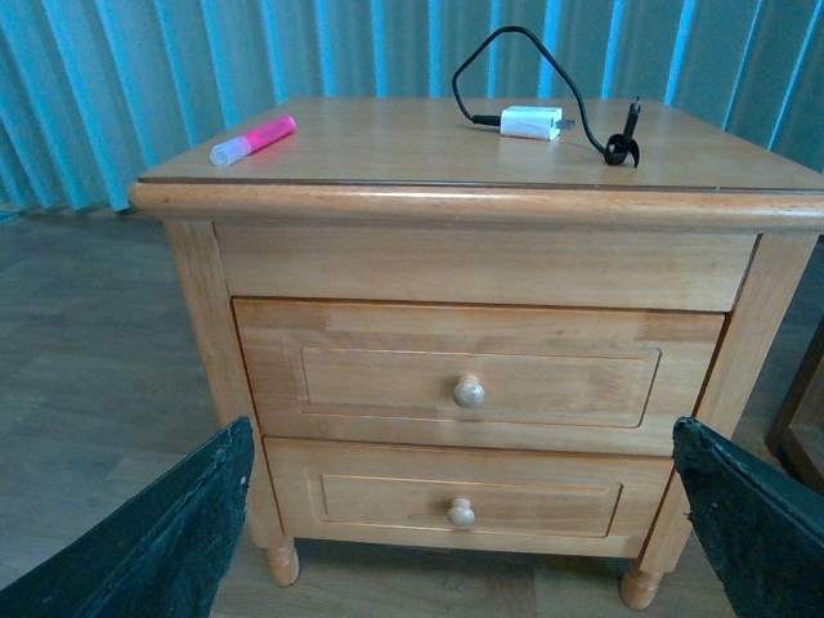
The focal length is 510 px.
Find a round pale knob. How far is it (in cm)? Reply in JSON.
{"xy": [470, 392], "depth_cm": 39.6}
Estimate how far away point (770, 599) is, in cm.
7.7
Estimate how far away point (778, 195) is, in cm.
31.0
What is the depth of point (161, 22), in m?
1.342
